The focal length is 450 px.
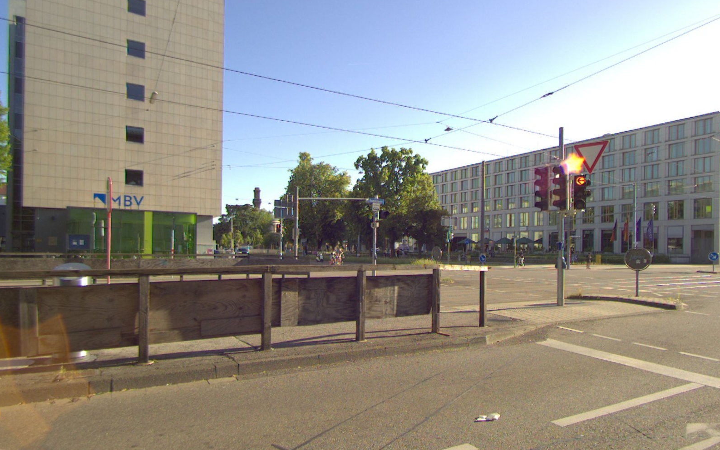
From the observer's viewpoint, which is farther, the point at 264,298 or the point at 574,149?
the point at 574,149

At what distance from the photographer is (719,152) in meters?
71.5

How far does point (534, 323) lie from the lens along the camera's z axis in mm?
8435

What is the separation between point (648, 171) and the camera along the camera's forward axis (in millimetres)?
78975

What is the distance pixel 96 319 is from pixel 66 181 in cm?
3472

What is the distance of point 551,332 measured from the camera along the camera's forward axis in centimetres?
777

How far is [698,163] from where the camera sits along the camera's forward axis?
72583 mm

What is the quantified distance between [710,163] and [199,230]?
76.7 metres

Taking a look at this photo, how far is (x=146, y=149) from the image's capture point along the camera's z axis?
3642 centimetres

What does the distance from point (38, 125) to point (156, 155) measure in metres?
7.96

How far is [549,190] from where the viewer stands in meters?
11.3

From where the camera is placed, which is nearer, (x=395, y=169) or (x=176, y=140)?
(x=176, y=140)

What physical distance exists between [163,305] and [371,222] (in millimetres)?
69566

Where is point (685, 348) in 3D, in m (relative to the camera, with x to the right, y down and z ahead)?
(4.92, 1.80, 6.71)

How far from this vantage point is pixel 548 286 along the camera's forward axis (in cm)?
1708

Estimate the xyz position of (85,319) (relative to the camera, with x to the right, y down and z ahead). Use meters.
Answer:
(-2.94, 0.98, 4.73)

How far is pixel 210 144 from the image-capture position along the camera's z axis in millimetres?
39057

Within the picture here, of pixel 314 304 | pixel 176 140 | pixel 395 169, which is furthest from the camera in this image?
pixel 395 169

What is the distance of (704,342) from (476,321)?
11.7 feet

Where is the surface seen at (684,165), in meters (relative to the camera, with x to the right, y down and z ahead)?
(53.15, -9.22, 73.89)

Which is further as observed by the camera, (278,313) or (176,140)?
(176,140)

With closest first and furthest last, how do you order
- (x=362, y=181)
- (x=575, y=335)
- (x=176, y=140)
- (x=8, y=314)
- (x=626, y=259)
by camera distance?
(x=8, y=314), (x=575, y=335), (x=626, y=259), (x=176, y=140), (x=362, y=181)

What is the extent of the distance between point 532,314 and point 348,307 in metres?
5.00
